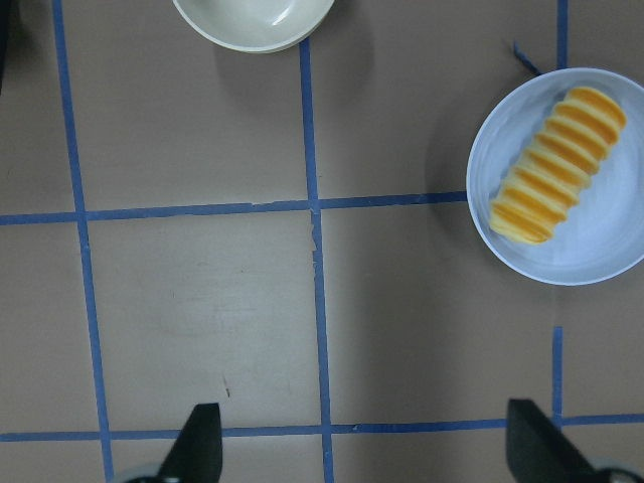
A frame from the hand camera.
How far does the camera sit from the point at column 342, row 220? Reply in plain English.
The point at column 342, row 220 lies at roughly 47.1 centimeters from the camera.
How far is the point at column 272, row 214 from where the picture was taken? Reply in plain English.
The camera is separated from the point at column 272, row 214 by 47.3 centimeters.
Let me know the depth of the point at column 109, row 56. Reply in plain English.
By my estimate, the point at column 109, row 56 is 46.0 centimeters from the camera.
